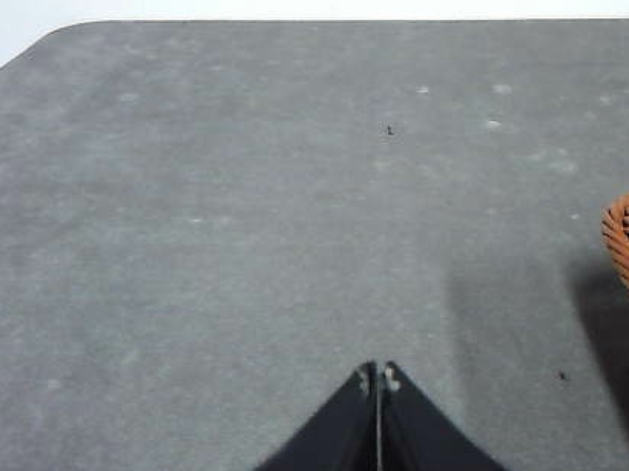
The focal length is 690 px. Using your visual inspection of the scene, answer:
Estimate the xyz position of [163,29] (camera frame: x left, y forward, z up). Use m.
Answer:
(0.153, 0.732, 0.209)

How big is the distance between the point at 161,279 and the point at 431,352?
0.15 metres

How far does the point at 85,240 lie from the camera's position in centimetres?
40.2

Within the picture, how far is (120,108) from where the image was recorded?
56.2cm

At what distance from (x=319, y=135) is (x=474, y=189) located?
13.0 cm

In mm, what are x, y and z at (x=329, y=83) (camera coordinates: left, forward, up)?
(-13, 591, 128)

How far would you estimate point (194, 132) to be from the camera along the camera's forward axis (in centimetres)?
51.6

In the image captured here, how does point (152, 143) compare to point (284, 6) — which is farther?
point (284, 6)

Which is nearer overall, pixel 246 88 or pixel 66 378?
pixel 66 378

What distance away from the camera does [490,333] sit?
0.32 meters

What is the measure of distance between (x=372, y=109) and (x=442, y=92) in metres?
0.07

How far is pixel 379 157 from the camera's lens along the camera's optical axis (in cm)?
47.3

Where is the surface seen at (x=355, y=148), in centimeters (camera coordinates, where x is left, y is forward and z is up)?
(-2.8, 48.6, 6.1)

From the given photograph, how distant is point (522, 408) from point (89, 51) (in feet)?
1.83

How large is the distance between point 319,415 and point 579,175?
0.38 m

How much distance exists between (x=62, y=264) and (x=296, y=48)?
1.202 ft

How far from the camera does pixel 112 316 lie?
34.3cm

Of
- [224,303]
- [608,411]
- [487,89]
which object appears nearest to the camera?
[608,411]

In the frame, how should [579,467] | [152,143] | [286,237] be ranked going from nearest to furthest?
[579,467], [286,237], [152,143]

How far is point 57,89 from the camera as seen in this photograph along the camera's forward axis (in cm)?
60.0

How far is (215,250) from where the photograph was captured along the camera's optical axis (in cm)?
38.6

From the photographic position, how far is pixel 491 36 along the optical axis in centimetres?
68.0

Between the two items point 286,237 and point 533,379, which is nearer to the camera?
point 533,379
